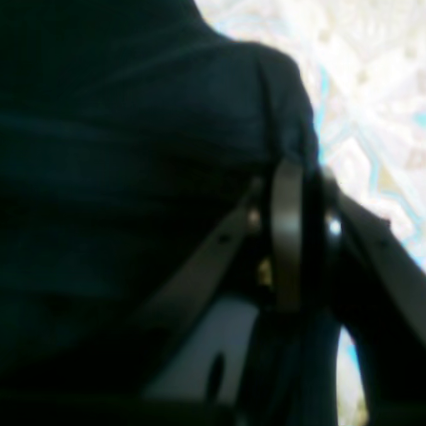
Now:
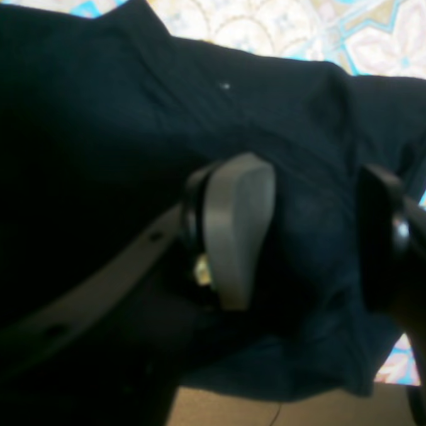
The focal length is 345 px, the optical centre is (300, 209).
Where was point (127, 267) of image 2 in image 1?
on the gripper
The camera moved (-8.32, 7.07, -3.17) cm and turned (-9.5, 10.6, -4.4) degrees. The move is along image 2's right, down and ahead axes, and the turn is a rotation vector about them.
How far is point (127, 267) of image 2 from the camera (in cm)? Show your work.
Same point in image 1: it moves with the camera, so can't triangulate
Depth ≈ 7.5 cm
